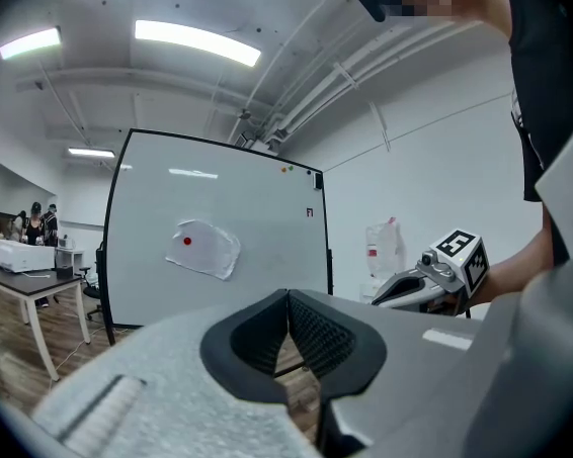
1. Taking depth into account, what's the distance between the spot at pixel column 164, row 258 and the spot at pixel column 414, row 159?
74.5 inches
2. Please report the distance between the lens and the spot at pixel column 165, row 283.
21.1 inches
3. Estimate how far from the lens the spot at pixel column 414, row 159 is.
41.2 inches
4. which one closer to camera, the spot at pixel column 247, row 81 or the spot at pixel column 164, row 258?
The spot at pixel column 164, row 258
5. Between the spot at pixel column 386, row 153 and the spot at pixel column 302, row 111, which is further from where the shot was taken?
The spot at pixel column 302, row 111
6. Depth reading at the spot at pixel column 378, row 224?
46.7 inches
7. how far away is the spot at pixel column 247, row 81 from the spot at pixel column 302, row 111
41.0 inches
